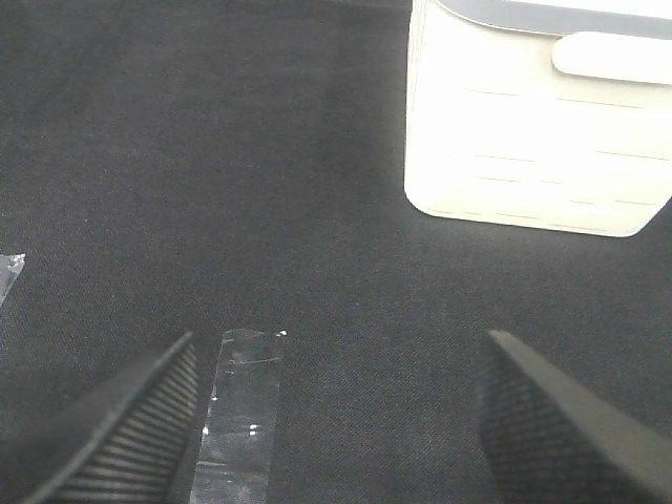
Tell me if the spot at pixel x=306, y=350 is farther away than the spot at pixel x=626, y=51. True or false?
True
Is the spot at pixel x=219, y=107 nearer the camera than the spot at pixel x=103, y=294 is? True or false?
False
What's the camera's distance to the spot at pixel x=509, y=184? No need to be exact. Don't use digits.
Four hundred eleven millimetres
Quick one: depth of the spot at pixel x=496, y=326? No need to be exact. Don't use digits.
Three hundred ninety-four millimetres
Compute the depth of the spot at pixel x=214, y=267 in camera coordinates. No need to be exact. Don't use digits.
Four hundred thirteen millimetres
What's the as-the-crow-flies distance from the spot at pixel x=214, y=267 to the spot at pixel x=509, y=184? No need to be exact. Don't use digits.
Two hundred forty millimetres
